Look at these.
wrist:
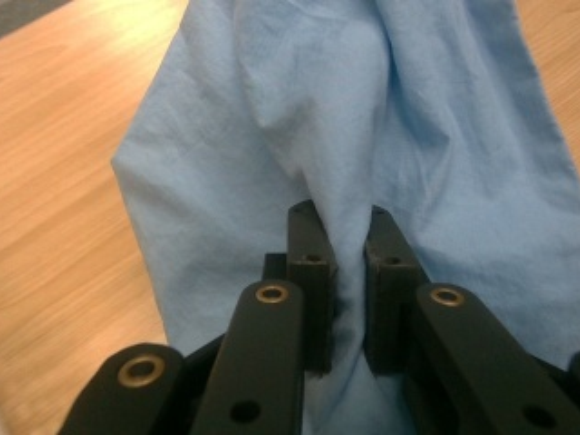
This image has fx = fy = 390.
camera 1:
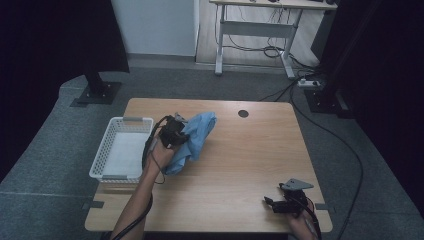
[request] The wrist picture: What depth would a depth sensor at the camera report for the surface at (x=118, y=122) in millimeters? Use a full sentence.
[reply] The surface at (x=118, y=122) sits 266 mm from the camera.
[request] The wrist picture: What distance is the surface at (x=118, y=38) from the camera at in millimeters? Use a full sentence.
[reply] Along the camera's viewing axis, the surface at (x=118, y=38) is 296 mm out.
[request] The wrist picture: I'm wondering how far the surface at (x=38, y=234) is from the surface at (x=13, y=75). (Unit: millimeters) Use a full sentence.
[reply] The distance of the surface at (x=13, y=75) from the surface at (x=38, y=234) is about 134 mm.
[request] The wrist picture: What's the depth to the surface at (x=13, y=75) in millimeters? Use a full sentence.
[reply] The surface at (x=13, y=75) lies at roughly 289 mm from the camera.
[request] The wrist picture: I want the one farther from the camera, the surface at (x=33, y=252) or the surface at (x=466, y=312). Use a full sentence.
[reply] Of the surface at (x=33, y=252) and the surface at (x=466, y=312), the one farther from the camera is the surface at (x=33, y=252).
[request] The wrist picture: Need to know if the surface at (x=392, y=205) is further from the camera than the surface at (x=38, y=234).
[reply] No.
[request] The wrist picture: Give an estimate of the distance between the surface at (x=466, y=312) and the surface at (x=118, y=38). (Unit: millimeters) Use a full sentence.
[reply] The surface at (x=118, y=38) lies at a distance from the surface at (x=466, y=312) of about 316 mm.
